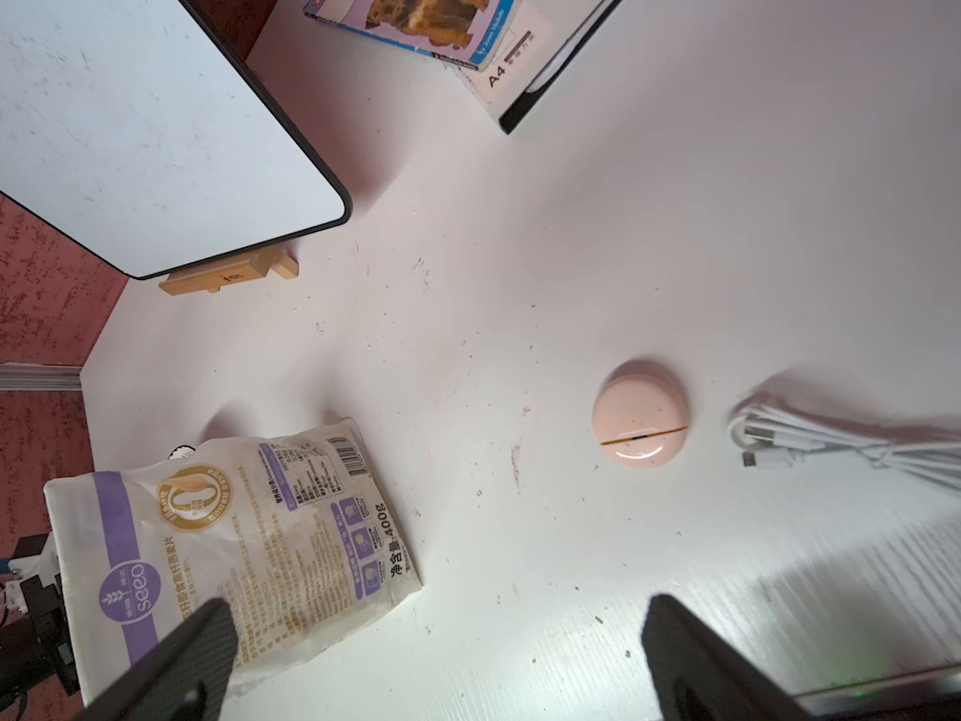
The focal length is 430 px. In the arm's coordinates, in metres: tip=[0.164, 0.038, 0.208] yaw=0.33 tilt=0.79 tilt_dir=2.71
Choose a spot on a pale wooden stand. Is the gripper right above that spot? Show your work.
Pale wooden stand: pixel (250, 265)
Where the gripper would land: (634, 484)
Error right in the picture: about -0.314 m
Error up in the picture: about 0.163 m
Picture right, in the arm's axes = (cos(yaw), sin(yaw)) = (cos(0.33), sin(0.33)) = (0.946, 0.324)
Picture up, in the arm's axes = (-sin(yaw), cos(yaw)) = (-0.324, 0.946)
Move = error right * picture right + error up * picture up = -0.314 * (0.946, 0.324) + 0.163 * (-0.324, 0.946) = (-0.350, 0.052) m
Goal = tip + move = (0.164, 0.038) + (-0.350, 0.052) = (-0.186, 0.090) m
Distance to move = sqrt((-0.350)^2 + 0.052^2) = 0.354 m
Lined up (within 0.02 m)? 0.354 >= 0.02, so no
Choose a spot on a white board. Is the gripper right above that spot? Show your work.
White board: pixel (91, 105)
Where the gripper would land: (634, 484)
Error right in the picture: about -0.322 m
Error up in the picture: about 0.245 m
Picture right, in the arm's axes = (cos(yaw), sin(yaw)) = (cos(0.33), sin(0.33)) = (0.946, 0.324)
Picture up, in the arm's axes = (-sin(yaw), cos(yaw)) = (-0.324, 0.946)
Move = error right * picture right + error up * picture up = -0.322 * (0.946, 0.324) + 0.245 * (-0.324, 0.946) = (-0.384, 0.127) m
Goal = tip + move = (0.164, 0.038) + (-0.384, 0.127) = (-0.220, 0.165) m
Distance to move = sqrt((-0.384)^2 + 0.127^2) = 0.404 m
Lined up (within 0.02 m)? 0.404 >= 0.02, so no
